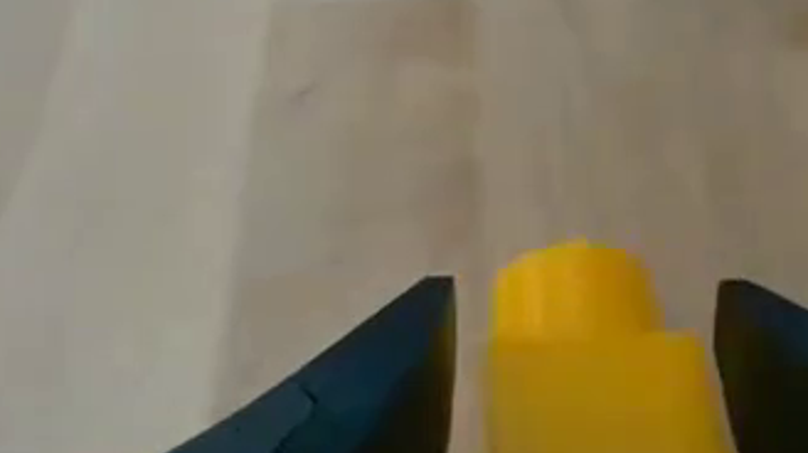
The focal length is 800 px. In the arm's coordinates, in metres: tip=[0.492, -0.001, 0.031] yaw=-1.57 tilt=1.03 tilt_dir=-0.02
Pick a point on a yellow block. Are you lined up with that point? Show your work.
Yellow block: at (597, 451)
Where the gripper would land if lowered vertically: (585, 341)
Offset right in the picture: about 0.001 m
Offset up in the picture: about -0.015 m
Picture right, in the arm's axes = (cos(yaw), sin(yaw)) = (cos(-1.57), sin(-1.57)) = (0.001, -1.000)
Picture up, in the arm's axes = (-sin(yaw), cos(yaw)) = (1.000, 0.001)
Move = offset right * picture right + offset up * picture up = 0.001 * (0.001, -1.000) + (-0.015) * (1.000, 0.001) = (-0.015, -0.001) m
Target = tip + move = (0.492, -0.001) + (-0.015, -0.001) = (0.477, -0.002) m
Length of the move = sqrt((-0.015)^2 + (-0.001)^2) = 0.015 m
Lined up (within 0.02 m)? 0.015 < 0.02, so yes
